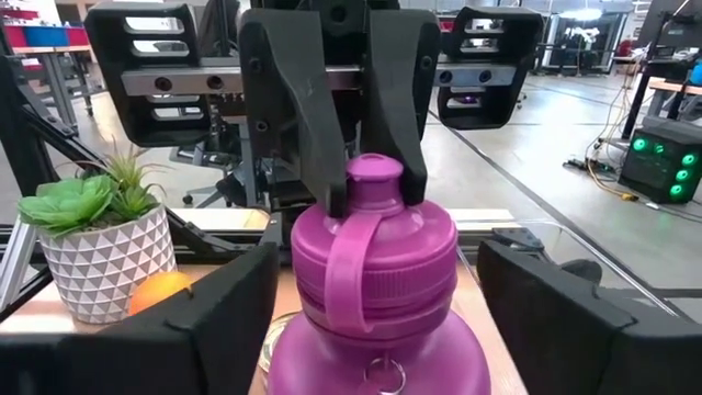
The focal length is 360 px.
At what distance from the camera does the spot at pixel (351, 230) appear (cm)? Roughly 9.7 cm from the viewpoint.
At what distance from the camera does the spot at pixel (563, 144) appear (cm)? Roughly 396.8 cm from the viewpoint.
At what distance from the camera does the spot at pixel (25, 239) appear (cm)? Roughly 48.5 cm from the viewpoint.
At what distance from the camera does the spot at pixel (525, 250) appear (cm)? Roughly 54.4 cm from the viewpoint.
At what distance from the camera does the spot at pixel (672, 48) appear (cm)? Roughly 293.0 cm from the viewpoint.
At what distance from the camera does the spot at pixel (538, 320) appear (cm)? Roughly 7.8 cm from the viewpoint.
